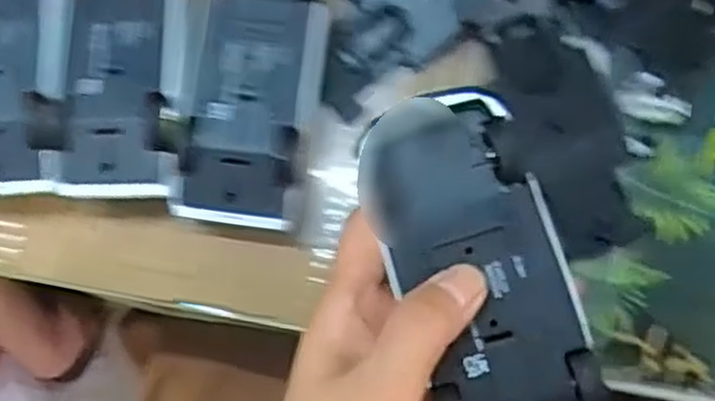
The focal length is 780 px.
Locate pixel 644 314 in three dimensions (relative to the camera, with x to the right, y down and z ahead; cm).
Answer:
(11.6, 4.7, 33.8)

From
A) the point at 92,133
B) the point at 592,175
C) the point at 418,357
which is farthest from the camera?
the point at 592,175

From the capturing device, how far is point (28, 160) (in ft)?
1.046

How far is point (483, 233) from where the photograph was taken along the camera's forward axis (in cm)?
25.6

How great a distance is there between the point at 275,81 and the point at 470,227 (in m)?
0.111

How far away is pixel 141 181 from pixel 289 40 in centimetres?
8.6

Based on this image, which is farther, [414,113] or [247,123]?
[247,123]

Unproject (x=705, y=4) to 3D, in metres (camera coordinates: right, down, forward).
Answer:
(0.143, -0.081, 0.351)

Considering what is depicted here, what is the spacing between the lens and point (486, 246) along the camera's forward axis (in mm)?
256

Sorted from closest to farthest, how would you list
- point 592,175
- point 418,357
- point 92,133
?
1. point 418,357
2. point 92,133
3. point 592,175

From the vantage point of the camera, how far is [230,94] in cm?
32.0

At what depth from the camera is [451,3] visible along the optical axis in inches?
13.69

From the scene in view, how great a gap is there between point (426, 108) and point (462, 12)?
0.347 feet

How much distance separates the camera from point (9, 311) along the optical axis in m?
0.904

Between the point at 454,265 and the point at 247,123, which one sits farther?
the point at 247,123

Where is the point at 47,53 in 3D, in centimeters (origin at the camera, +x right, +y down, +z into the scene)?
(-13.4, -6.4, 32.4)

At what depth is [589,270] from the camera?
342 mm

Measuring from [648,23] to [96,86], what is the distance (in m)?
0.235

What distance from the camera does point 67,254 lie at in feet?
1.125

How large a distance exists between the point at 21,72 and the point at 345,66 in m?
0.143

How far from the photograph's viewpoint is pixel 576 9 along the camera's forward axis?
0.348 meters

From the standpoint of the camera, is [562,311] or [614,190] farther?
[614,190]

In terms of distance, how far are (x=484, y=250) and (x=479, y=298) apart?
1.6 cm
